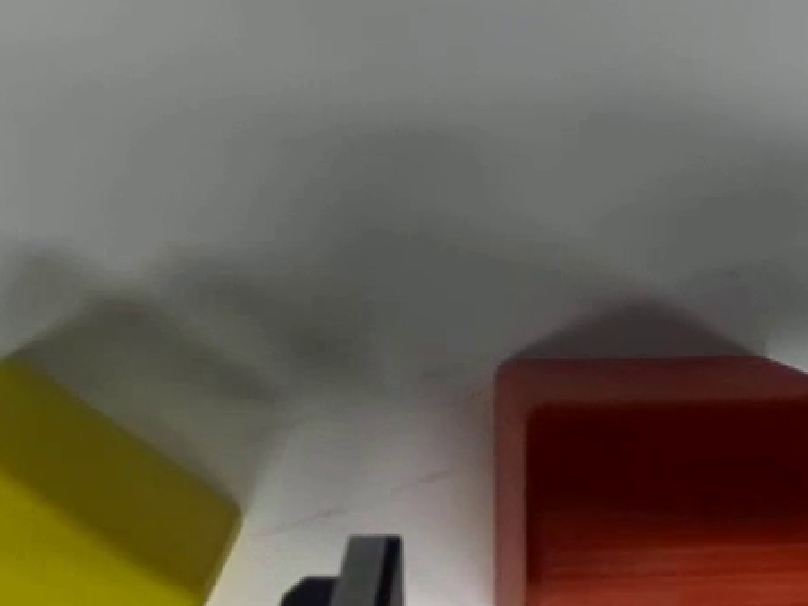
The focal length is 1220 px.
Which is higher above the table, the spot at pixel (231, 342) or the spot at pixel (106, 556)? The spot at pixel (106, 556)
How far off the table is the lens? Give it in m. ~0.215 m
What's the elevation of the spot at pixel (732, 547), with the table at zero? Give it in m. ~0.052 m
